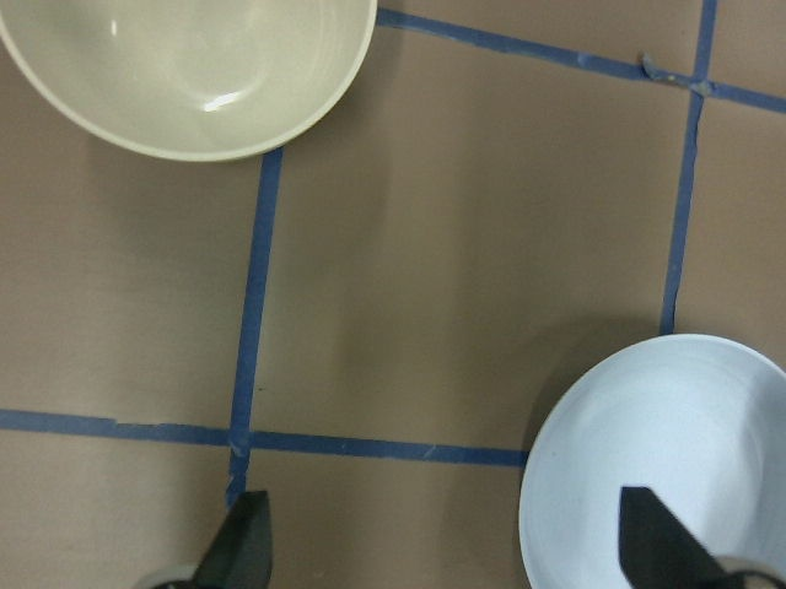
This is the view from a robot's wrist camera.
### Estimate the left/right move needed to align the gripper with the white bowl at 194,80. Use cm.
Left by 11.4 cm

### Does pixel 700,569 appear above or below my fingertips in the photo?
Below

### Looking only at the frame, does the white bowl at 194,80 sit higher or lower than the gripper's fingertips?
Higher

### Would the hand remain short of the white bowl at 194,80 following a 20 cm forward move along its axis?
No

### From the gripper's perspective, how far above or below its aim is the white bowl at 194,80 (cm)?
Up by 15.0 cm

